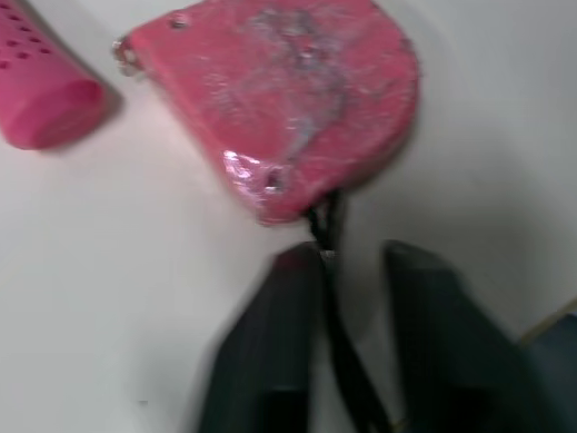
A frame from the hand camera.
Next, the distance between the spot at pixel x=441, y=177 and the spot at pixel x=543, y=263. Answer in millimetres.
32mm
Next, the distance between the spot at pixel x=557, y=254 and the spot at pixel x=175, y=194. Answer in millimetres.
95mm
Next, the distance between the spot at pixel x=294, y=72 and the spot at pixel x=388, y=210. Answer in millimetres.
40mm
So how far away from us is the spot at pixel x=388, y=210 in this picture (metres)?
0.105m
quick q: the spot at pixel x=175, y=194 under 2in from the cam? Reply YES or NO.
NO
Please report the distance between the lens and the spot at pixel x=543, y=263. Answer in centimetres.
10.4cm
